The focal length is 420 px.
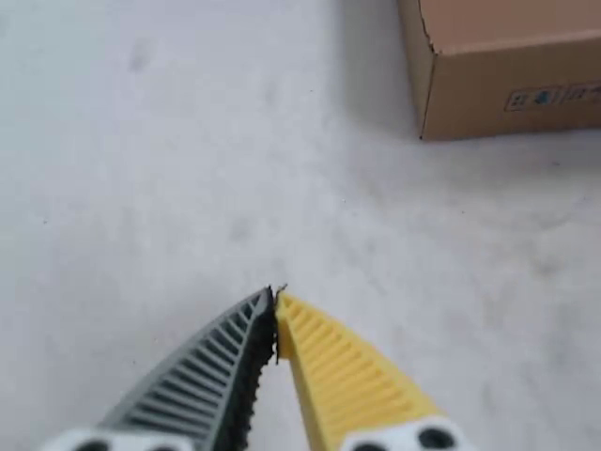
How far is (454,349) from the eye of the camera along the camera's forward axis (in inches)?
6.00

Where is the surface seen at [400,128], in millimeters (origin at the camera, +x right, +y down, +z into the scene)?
(47, -46, 202)

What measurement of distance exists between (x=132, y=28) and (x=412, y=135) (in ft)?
0.639

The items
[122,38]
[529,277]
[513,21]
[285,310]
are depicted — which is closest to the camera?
[285,310]

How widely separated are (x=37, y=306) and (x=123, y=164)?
7.8 cm

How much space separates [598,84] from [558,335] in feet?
0.305

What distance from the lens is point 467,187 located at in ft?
0.598

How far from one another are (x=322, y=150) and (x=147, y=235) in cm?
9.1

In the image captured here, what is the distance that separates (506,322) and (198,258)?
125 millimetres

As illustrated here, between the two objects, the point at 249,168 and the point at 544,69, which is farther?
the point at 249,168

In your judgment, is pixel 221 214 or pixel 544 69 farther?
pixel 221 214

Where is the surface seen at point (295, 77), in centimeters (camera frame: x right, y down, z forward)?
(-0.3, -8.0, 22.9)

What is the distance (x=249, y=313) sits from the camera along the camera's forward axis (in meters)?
0.118

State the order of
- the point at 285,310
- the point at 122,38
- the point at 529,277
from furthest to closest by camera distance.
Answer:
the point at 122,38, the point at 529,277, the point at 285,310

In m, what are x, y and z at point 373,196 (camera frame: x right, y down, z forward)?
(0.032, -0.013, 0.187)

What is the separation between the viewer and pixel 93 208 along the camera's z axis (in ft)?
0.684

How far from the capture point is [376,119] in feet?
0.679

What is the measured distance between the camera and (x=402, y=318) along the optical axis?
0.525 feet

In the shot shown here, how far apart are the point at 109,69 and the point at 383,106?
16.7cm

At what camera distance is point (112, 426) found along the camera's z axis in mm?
78

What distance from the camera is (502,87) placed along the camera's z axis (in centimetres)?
15.9

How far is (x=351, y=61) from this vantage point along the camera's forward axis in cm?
22.8

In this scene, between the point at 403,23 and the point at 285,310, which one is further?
the point at 403,23
